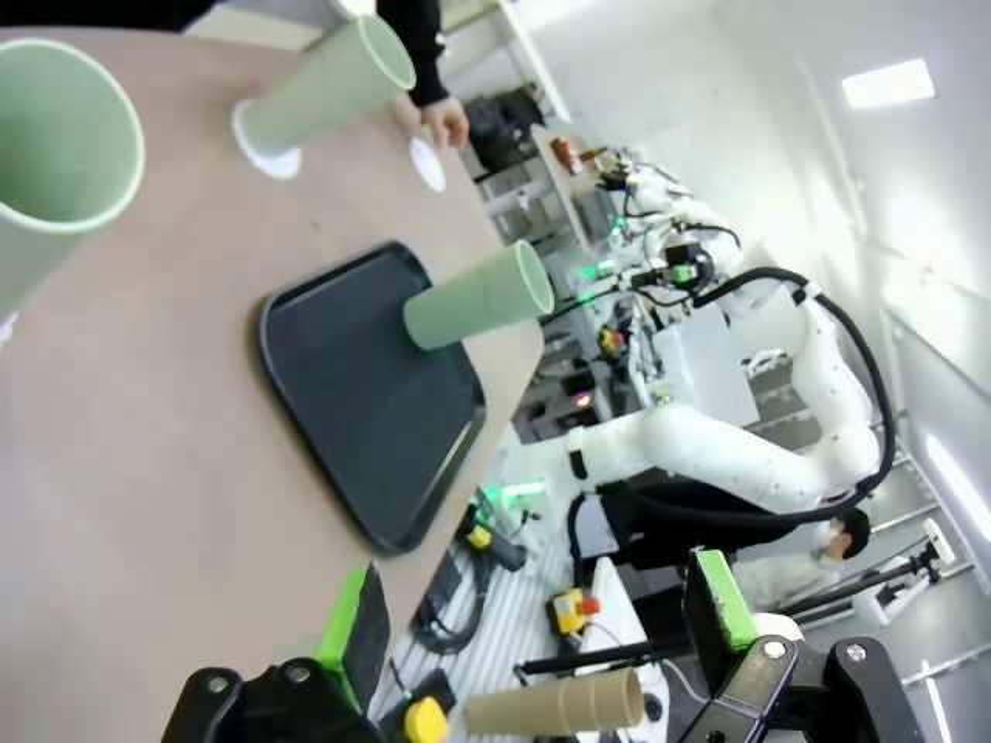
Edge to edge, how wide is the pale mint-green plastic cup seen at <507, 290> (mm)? 69
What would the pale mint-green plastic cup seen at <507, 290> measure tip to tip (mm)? 173
